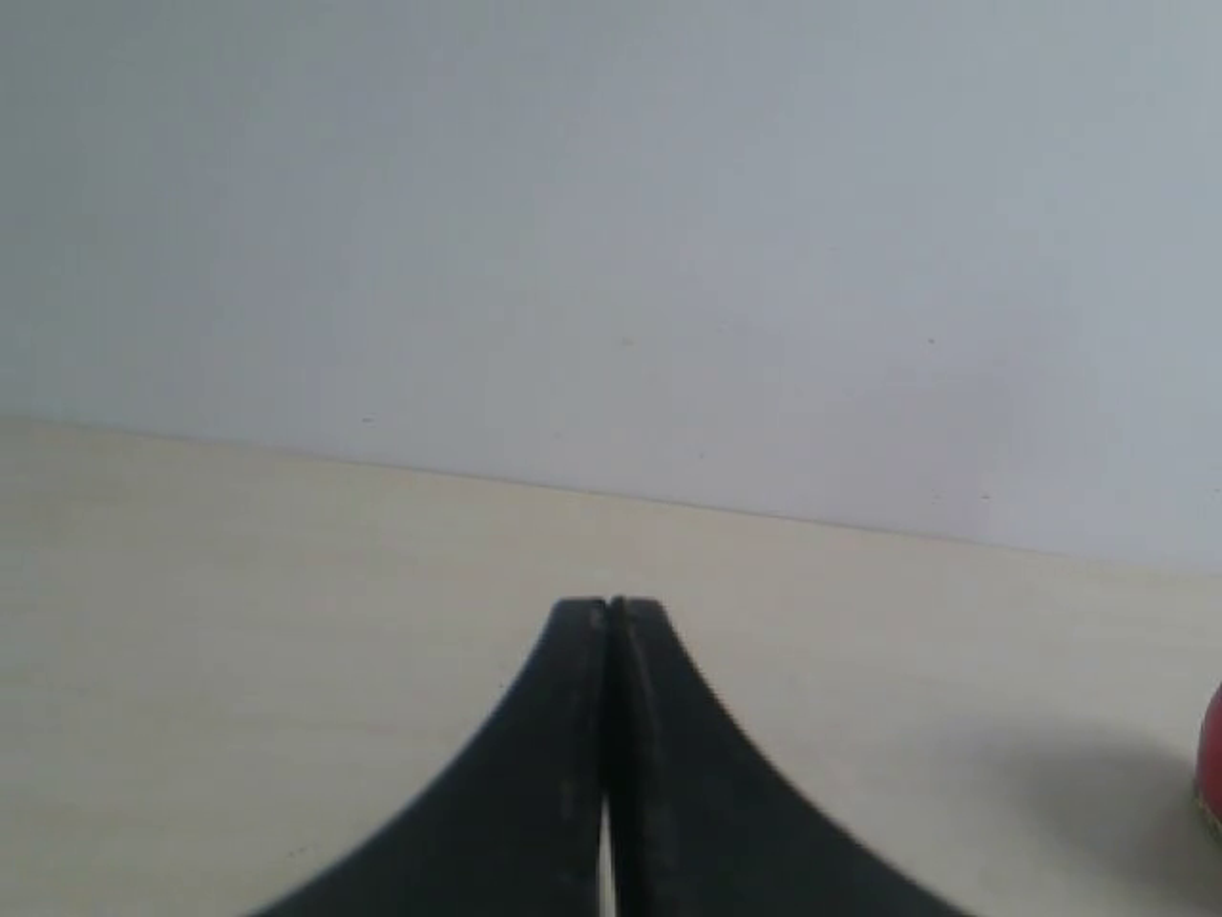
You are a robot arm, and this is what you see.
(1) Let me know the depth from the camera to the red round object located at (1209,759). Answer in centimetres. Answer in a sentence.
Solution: Its depth is about 49.1 centimetres.
